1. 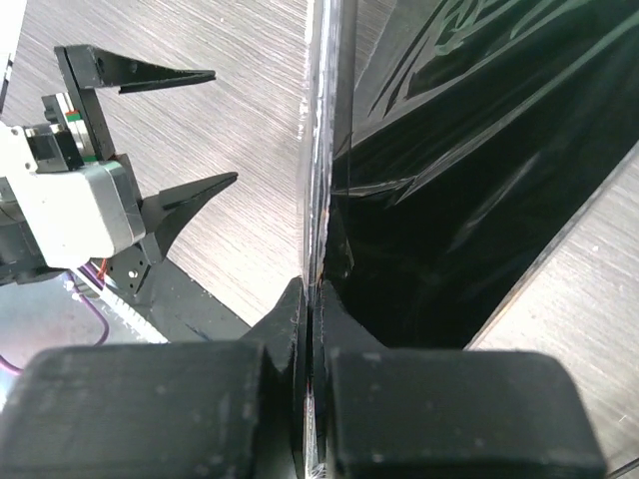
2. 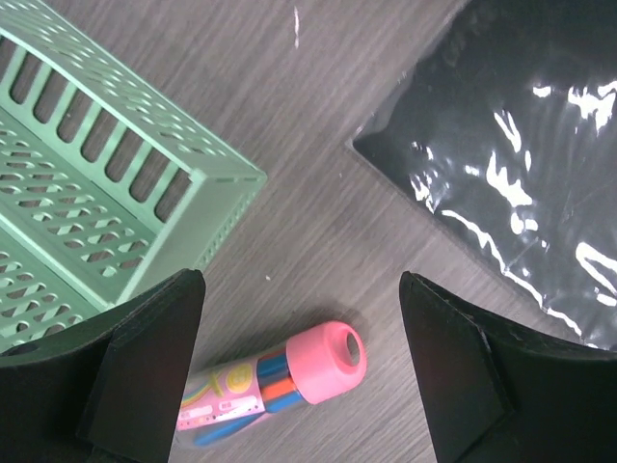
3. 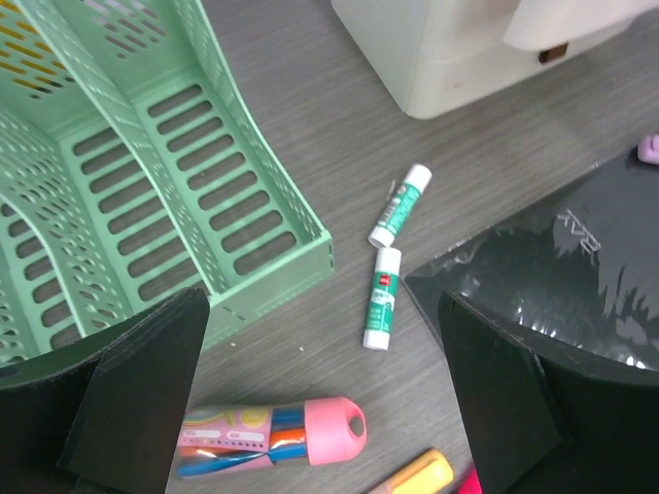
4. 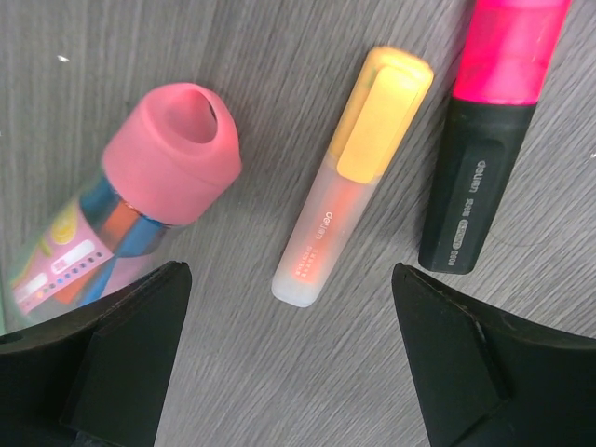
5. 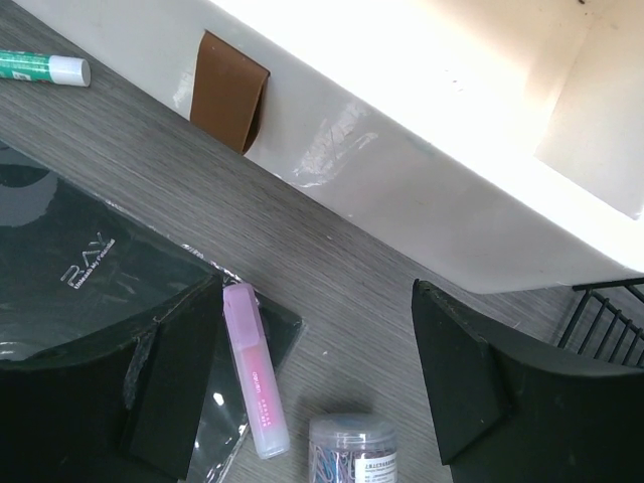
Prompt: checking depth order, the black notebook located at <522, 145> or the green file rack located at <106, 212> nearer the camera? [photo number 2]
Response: the black notebook

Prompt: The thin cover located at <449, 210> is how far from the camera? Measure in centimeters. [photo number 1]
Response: 36.4cm

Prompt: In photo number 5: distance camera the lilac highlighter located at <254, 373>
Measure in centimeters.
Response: 26.7cm

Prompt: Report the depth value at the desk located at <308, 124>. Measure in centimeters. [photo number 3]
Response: 39.1cm

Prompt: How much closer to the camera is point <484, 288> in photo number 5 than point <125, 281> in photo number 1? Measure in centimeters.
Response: 37.8cm

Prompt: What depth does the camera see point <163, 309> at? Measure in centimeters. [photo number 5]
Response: 10.9cm

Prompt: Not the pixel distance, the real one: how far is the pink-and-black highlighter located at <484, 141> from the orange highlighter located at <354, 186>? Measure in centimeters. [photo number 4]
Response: 4.7cm

